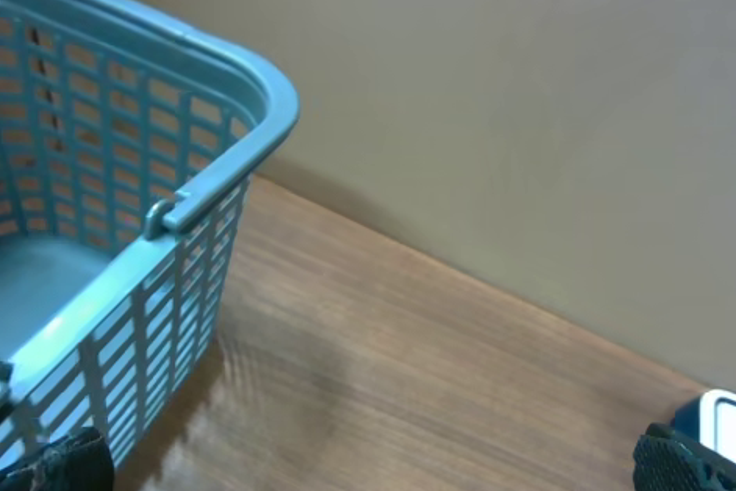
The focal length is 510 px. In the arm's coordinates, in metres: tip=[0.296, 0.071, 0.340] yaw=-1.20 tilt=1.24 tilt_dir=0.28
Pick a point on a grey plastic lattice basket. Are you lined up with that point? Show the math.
Grey plastic lattice basket: at (82, 122)
Spot straight below the gripper: below the picture
Error right in the picture ≈ -0.202 m
Error up in the picture ≈ 0.332 m
Picture right, in the arm's axes = (cos(yaw), sin(yaw)) = (cos(-1.20), sin(-1.20)) = (0.362, -0.932)
Picture up, in the arm's axes = (-sin(yaw), cos(yaw)) = (0.932, 0.362)
Move = error right * picture right + error up * picture up = -0.202 * (0.362, -0.932) + 0.332 * (0.932, 0.362) = (0.236, 0.308) m
Goal = tip + move = (0.296, 0.071) + (0.236, 0.308) = (0.532, 0.379) m
Distance to move = sqrt(0.236^2 + 0.308^2) = 0.388 m
Lined up (within 0.02 m)? 0.388 >= 0.02, so no
